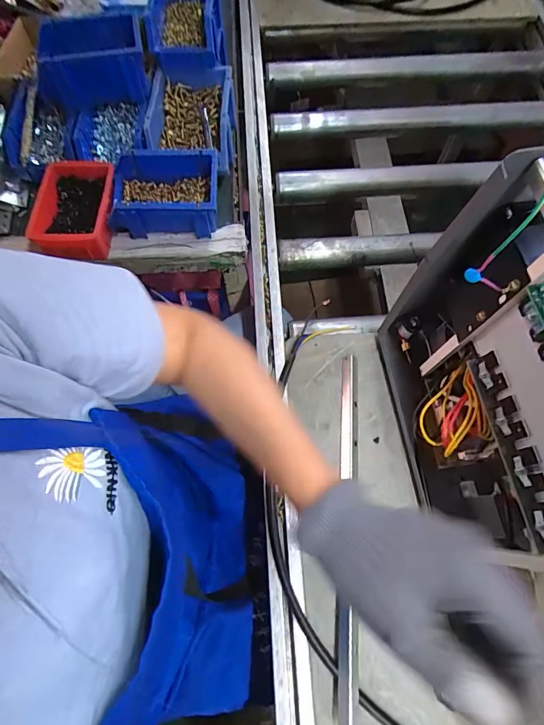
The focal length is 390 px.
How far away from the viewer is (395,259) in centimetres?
65.8

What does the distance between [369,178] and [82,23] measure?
0.508m

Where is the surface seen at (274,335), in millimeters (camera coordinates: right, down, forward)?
(4, -39, 571)

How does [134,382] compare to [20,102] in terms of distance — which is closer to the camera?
[134,382]

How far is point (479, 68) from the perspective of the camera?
0.829m

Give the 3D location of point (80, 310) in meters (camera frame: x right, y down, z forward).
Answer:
(-0.126, -0.034, 0.259)

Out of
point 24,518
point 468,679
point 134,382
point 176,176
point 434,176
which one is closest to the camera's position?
point 468,679

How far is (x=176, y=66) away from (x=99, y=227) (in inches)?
12.17

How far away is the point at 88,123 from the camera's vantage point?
61.7 cm

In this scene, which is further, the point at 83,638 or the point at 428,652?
the point at 83,638

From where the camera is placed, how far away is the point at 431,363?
49.4 cm

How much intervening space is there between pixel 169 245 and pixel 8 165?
28.2cm

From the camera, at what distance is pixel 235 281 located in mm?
646

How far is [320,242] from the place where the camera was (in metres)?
0.639

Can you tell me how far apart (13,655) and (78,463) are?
0.092 meters

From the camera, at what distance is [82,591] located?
221 millimetres

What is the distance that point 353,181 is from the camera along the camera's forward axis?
696 millimetres

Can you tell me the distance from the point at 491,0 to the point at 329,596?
1.184 metres

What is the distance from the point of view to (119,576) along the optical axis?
0.254 metres

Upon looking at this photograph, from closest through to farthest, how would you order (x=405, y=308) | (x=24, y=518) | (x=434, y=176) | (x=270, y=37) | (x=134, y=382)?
(x=24, y=518) < (x=134, y=382) < (x=405, y=308) < (x=434, y=176) < (x=270, y=37)

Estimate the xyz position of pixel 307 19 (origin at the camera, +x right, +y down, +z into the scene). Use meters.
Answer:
(0.074, -0.708, 0.813)

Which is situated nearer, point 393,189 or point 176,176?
point 176,176

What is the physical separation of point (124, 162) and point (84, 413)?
1.472ft
